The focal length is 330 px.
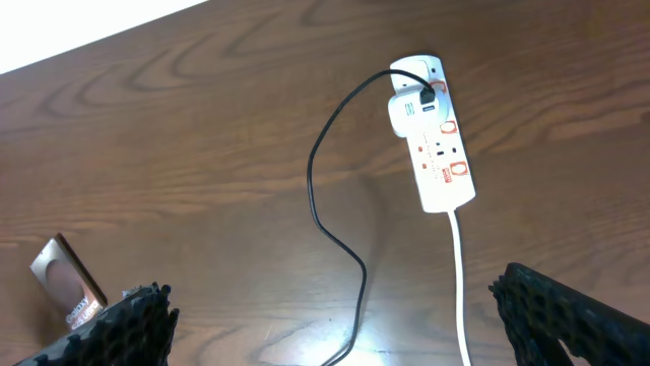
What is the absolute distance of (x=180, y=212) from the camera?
523mm

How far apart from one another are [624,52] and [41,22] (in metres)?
0.86

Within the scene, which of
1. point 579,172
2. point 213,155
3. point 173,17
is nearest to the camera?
point 579,172

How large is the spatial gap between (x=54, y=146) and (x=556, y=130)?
31.92 inches

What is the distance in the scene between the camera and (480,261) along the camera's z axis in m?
0.41

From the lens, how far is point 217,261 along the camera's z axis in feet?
1.63

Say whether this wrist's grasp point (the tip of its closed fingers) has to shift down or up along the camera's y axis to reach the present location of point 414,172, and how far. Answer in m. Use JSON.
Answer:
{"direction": "up", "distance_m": 0.047}

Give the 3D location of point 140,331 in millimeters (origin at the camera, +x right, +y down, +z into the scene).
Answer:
(-45, 37, 81)

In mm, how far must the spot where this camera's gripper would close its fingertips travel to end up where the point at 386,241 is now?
360

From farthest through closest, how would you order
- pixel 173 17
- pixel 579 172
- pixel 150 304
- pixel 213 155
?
pixel 173 17 > pixel 213 155 > pixel 579 172 > pixel 150 304

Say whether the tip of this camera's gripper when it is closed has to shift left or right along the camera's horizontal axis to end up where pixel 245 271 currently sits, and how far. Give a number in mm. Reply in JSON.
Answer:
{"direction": "left", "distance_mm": 113}

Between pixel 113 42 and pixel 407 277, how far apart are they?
645 millimetres

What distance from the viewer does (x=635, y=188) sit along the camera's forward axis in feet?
1.25

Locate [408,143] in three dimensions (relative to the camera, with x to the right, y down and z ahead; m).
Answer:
(0.112, -0.048, 0.425)

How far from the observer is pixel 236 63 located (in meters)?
0.53

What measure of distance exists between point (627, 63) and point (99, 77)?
804 millimetres

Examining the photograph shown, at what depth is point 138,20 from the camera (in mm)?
578

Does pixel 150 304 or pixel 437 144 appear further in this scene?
pixel 437 144

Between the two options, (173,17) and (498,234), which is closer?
(498,234)

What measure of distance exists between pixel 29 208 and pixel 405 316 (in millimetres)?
680

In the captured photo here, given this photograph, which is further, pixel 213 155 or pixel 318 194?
pixel 213 155

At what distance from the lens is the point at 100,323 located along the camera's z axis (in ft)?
0.23

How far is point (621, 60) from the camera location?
0.40 m

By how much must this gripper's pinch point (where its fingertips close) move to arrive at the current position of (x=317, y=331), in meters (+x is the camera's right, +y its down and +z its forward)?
(-0.006, 0.171, 0.355)

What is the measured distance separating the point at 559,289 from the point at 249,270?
45.2cm

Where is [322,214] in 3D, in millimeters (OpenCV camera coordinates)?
(1, 46, 467)

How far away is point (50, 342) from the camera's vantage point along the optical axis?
555 millimetres
